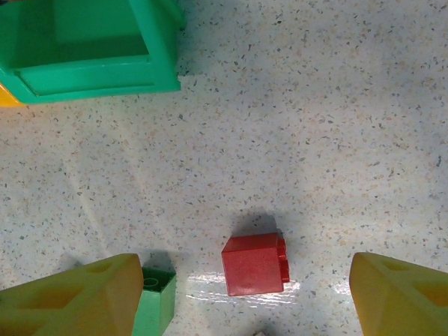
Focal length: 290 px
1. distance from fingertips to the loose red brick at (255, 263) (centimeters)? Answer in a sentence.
From the end effector fingertips to the loose red brick at (255, 263) it is 11.0 centimeters.
